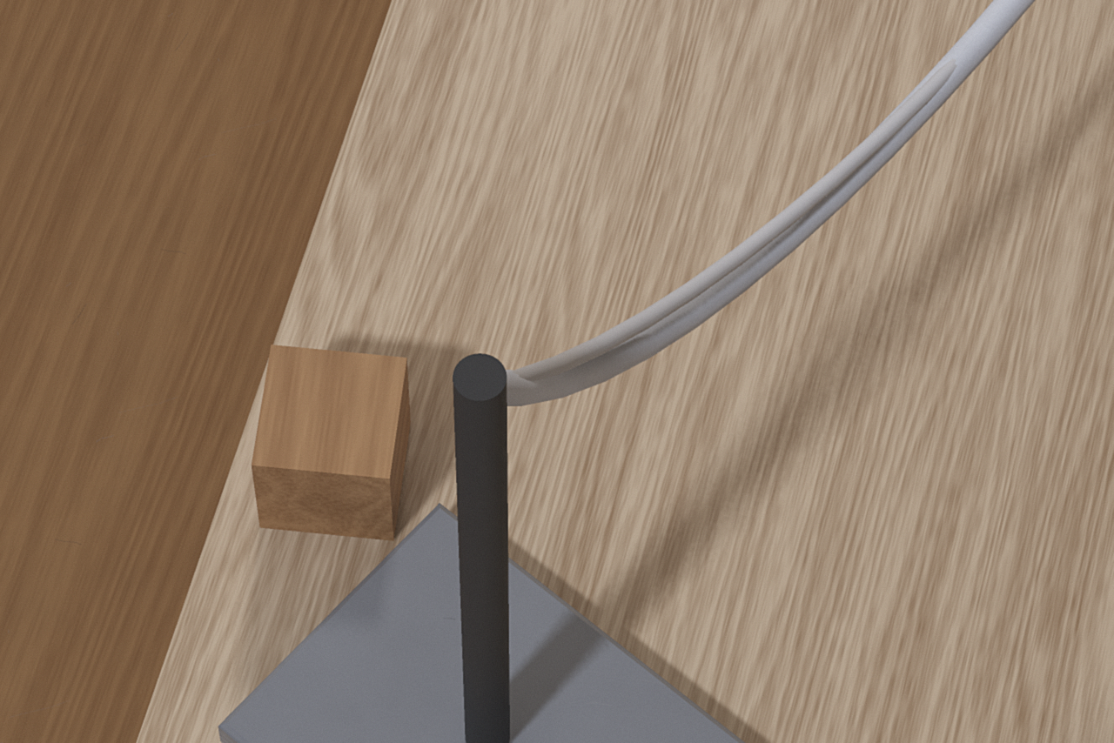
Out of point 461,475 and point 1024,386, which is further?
point 1024,386

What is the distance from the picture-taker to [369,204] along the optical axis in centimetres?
121.3

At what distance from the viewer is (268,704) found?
1112 millimetres

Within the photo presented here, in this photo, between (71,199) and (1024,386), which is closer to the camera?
(1024,386)

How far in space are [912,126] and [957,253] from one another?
0.148m

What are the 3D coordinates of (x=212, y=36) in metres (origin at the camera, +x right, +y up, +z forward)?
(-0.201, 0.195, 2.213)

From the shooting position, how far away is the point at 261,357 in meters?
2.110

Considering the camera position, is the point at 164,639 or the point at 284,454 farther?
the point at 164,639

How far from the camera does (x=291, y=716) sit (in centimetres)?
111.0

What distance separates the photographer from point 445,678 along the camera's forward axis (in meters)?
1.116

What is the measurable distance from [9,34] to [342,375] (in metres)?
1.125

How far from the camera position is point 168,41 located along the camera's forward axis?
221.1 cm

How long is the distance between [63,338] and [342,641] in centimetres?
102.0

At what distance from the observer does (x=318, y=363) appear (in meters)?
1.137

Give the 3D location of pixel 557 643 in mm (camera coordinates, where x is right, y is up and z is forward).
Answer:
(0, -80, 1122)

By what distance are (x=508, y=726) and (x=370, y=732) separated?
1.67 inches

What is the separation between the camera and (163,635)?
2.026m
